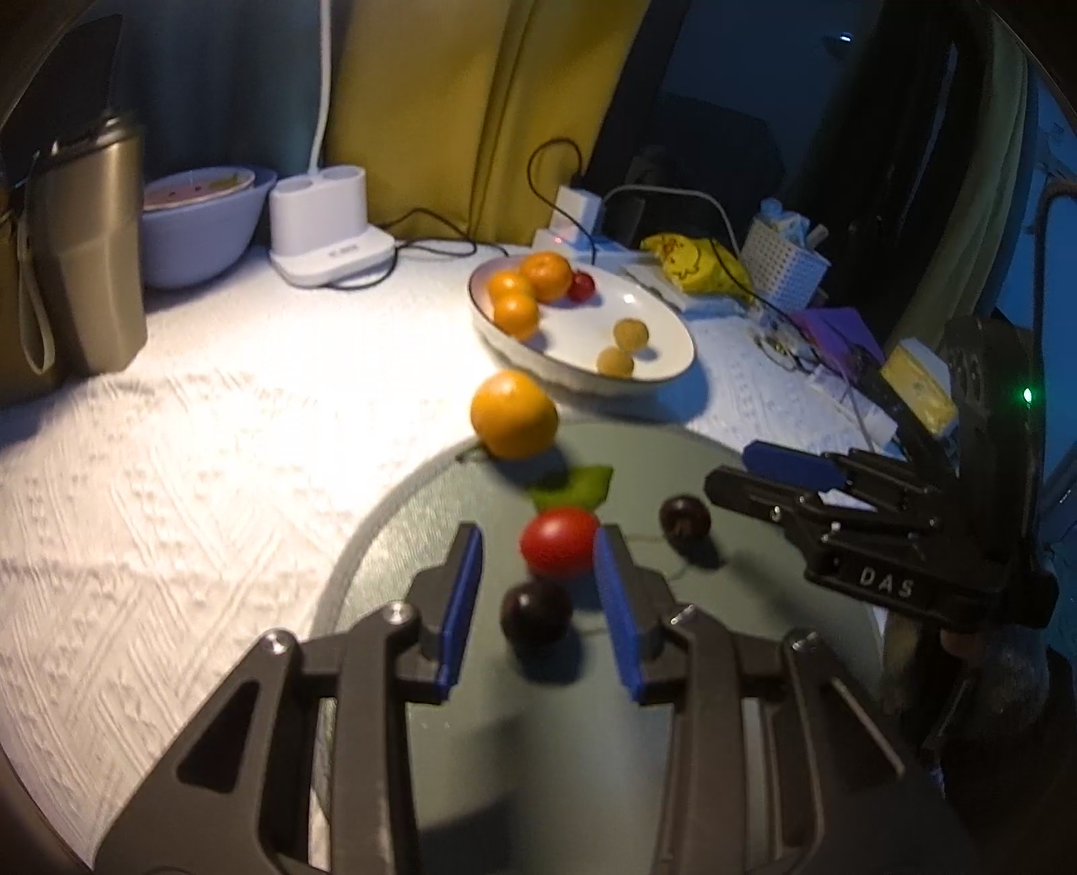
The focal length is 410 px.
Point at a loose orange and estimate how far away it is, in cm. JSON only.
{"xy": [513, 416], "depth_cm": 18.2}
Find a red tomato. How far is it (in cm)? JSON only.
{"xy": [559, 542], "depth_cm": 15.5}
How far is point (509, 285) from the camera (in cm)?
28.8
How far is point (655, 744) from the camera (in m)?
0.124
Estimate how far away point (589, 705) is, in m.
0.133
